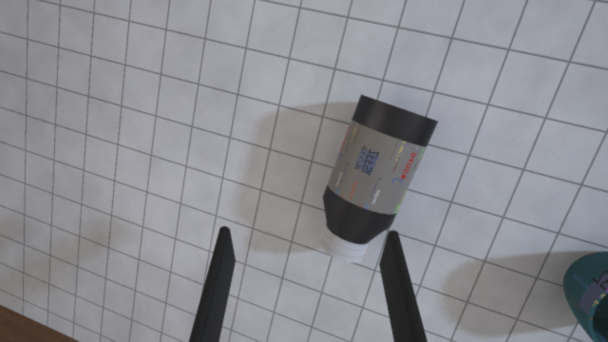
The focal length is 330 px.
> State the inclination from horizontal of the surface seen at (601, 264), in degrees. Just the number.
83
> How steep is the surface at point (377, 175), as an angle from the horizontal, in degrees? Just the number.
7
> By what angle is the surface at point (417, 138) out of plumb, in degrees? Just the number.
50
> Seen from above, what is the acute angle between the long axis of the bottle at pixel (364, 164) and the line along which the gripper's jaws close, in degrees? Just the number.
72
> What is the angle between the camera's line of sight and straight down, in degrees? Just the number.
18
